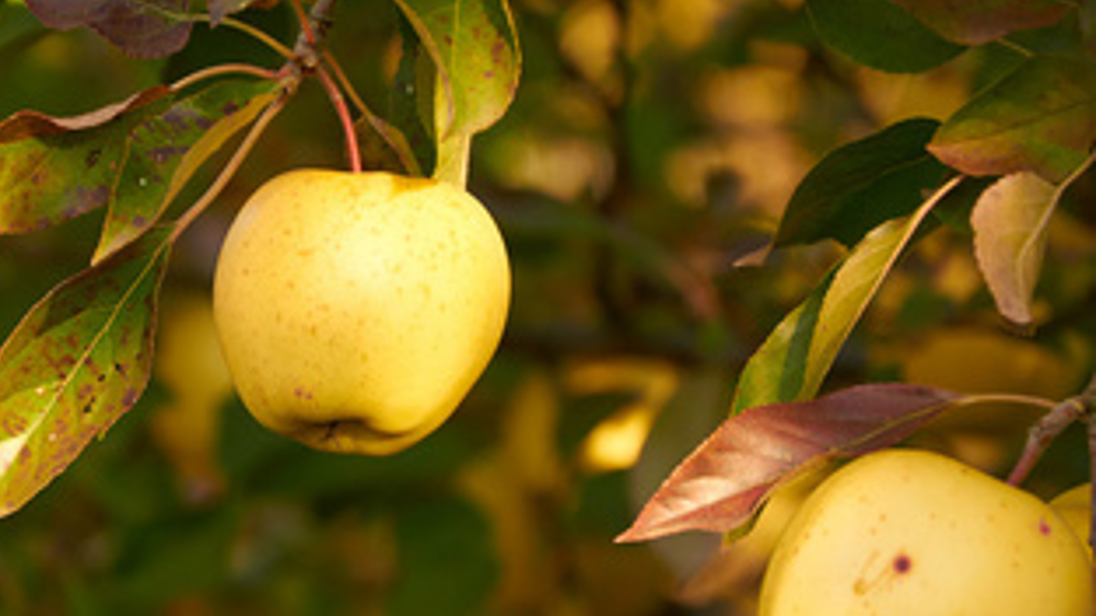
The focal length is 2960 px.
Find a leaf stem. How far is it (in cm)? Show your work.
Pixel: (229, 166)
Edges: (166, 246), (292, 89)
Size in the image = √((292 - 166)² + (246 - 89)²) = 201 px
True size ≈ 4.9 cm
Distance = focal length · true size / size in the image = 2960 · 4.9 / 201 = 72.2 cm
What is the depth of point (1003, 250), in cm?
68.6
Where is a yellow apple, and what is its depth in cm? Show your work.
Pixel: (358, 306)
Edges: (229, 365), (502, 239)
Size in the image = √((502 - 229)² + (365 - 239)²) = 301 px
True size ≈ 7.3 cm
Distance = focal length · true size / size in the image = 2960 · 7.3 / 301 = 71.8 cm
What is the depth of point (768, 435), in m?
0.69
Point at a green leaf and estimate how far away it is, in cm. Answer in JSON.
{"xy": [47, 397], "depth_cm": 72.0}
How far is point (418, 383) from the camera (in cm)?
72.8
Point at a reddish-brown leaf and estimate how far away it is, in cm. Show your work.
Pixel: (779, 453)
Edges: (621, 533), (950, 393)
Size in the image = √((950 - 621)² + (533 - 393)²) = 358 px
True size ≈ 8.4 cm
Distance = focal length · true size / size in the image = 2960 · 8.4 / 358 = 69.5 cm
